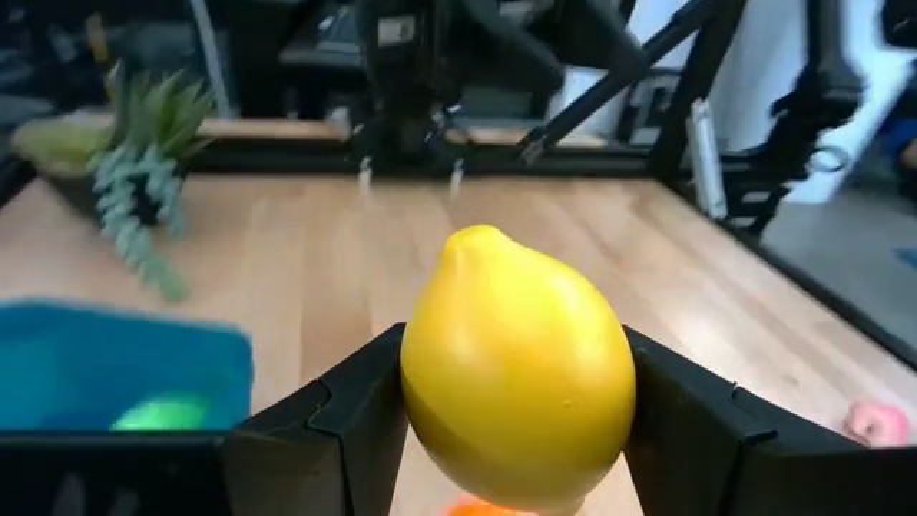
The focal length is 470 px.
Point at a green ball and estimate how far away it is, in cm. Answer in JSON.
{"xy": [169, 413], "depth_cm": 20.0}
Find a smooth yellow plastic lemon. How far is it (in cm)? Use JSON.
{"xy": [520, 386], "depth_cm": 6.9}
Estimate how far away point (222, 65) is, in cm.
72.6
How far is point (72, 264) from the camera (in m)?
0.343
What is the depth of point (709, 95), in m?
0.608
